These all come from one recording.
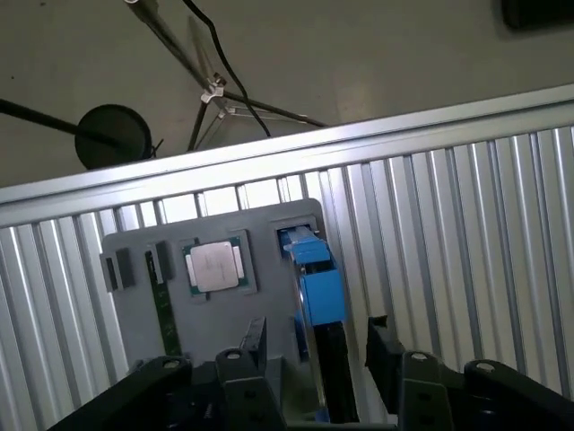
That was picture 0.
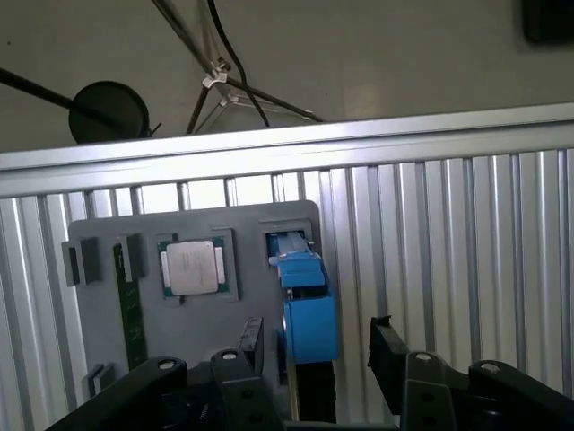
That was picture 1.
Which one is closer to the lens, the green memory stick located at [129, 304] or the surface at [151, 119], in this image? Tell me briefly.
The green memory stick located at [129, 304] is the nearer one.

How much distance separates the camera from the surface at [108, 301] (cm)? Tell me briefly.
Roughly 29.1 cm from the viewpoint.

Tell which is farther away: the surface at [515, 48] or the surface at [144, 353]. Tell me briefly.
The surface at [515, 48], I'd say.

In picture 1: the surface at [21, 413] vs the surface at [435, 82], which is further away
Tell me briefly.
It's the surface at [435, 82].

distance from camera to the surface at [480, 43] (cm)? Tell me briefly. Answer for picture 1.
It's about 107.2 cm away.

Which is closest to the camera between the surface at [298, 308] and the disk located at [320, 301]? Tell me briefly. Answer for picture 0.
The disk located at [320, 301], it seems.

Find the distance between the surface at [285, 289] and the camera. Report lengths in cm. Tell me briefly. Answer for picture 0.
Approximately 32.7 cm.

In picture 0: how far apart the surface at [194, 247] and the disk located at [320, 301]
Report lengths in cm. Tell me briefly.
approx 17.0 cm

